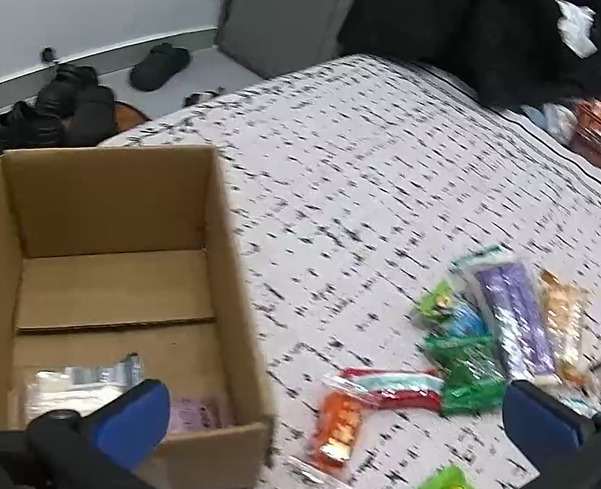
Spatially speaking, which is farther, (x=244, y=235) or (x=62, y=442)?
(x=244, y=235)

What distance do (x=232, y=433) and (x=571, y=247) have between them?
1.482 ft

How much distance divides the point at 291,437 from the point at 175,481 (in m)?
0.094

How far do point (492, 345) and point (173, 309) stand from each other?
226mm

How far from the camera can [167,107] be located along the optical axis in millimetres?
1369

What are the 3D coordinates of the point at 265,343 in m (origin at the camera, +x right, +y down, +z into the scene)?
(-0.024, 0.067, 0.341)

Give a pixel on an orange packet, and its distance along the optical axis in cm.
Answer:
(339,433), 27.8 cm

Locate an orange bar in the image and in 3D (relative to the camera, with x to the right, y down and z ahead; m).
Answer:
[566, 323], at (0.212, 0.062, 0.366)

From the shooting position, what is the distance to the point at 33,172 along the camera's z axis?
302mm

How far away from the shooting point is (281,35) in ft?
4.943

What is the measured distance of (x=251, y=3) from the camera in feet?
5.032

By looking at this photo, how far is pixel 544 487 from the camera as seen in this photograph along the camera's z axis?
0.066 meters

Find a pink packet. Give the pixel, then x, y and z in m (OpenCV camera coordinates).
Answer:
(199, 413), at (-0.060, 0.097, 0.281)

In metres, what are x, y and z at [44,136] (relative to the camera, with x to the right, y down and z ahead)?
(-0.606, -0.257, 1.081)

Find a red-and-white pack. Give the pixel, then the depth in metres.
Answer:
(398, 388), 0.316 metres

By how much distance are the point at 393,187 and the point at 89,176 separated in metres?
0.299

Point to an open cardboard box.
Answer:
(233,299)

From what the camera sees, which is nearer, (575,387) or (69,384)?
(69,384)

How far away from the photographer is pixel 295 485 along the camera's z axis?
0.268 meters

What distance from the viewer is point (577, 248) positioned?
50.2 cm

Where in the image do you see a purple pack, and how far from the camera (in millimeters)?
(514, 319), 351 millimeters

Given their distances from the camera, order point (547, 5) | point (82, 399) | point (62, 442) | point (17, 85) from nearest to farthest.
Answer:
point (62, 442) → point (82, 399) → point (547, 5) → point (17, 85)

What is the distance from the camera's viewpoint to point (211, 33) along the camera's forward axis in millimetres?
1648
